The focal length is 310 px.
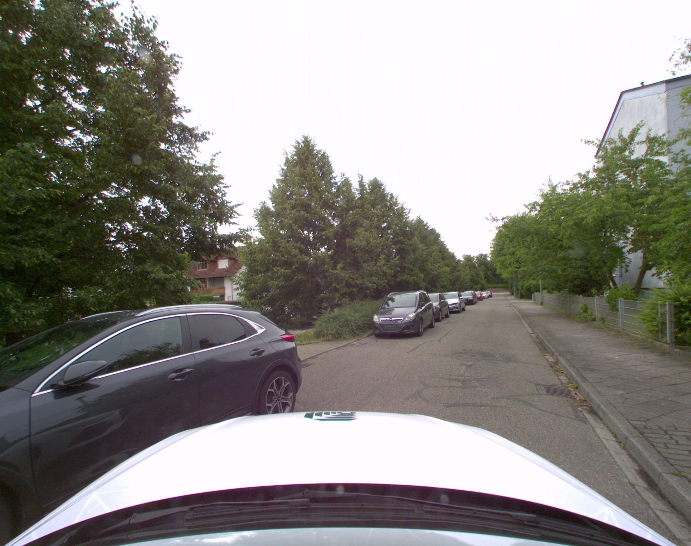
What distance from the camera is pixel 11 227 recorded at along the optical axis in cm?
425

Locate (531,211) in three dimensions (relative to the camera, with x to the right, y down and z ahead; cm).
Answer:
(943, -306, 1696)

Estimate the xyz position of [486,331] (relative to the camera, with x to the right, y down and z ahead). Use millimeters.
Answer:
(5125, 2147, 11843)

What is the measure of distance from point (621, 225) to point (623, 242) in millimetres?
953

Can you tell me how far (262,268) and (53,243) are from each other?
983 centimetres

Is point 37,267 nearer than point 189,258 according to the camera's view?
Yes

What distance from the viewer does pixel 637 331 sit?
7.54m

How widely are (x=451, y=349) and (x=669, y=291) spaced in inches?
187

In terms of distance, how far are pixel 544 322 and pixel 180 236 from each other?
545 inches

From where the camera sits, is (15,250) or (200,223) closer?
(15,250)

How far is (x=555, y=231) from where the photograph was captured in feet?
56.0

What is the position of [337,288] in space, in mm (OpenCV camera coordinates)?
(-426, 721, 14480)

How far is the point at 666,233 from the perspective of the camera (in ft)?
19.8

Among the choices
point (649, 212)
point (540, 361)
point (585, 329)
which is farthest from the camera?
point (649, 212)

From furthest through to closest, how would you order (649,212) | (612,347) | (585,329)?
(649,212) → (585,329) → (612,347)

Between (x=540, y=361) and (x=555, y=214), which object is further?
(x=555, y=214)

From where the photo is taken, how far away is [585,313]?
42.8 ft

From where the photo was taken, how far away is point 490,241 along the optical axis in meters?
56.7

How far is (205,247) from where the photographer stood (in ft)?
25.9

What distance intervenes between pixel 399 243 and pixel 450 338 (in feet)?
47.1

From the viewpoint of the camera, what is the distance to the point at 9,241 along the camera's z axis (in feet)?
16.4

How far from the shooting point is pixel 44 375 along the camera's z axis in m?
1.88

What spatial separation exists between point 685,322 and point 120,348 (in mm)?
9356
